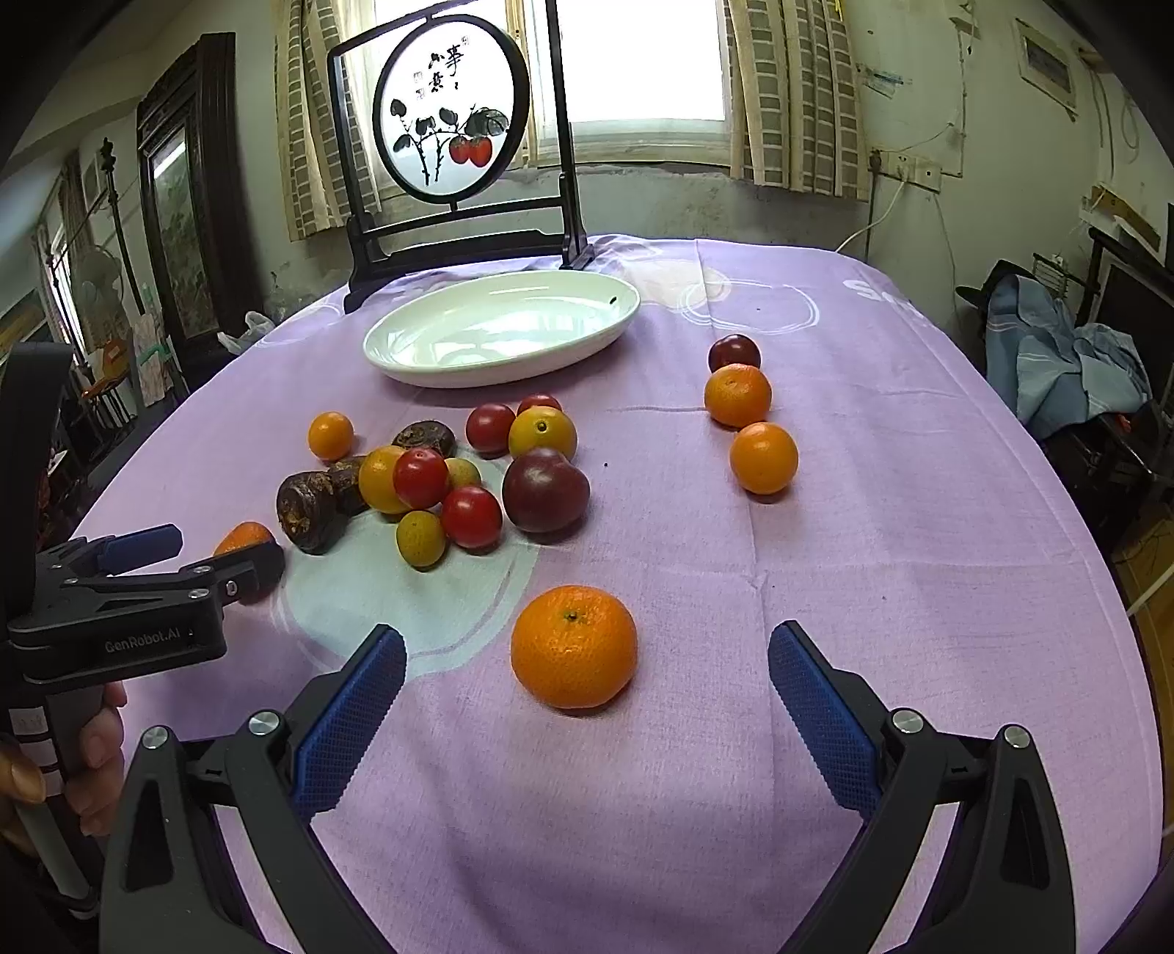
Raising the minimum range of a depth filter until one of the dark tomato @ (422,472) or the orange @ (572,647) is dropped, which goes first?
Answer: The orange.
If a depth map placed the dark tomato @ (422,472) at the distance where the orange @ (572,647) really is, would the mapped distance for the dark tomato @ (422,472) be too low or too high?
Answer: Too low.
